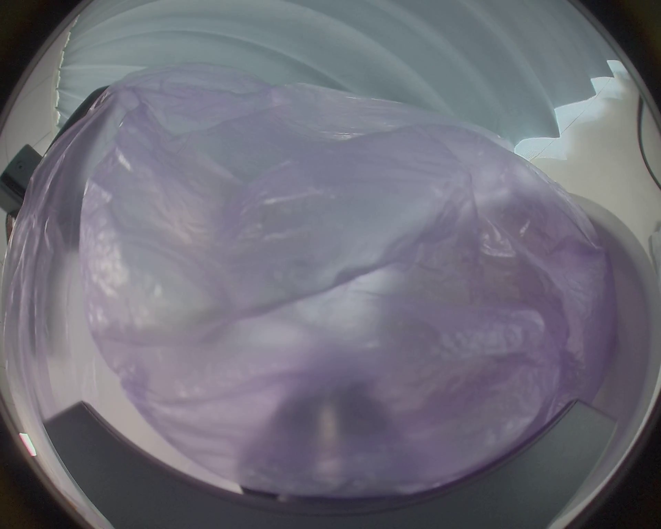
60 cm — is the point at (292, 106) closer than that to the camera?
yes
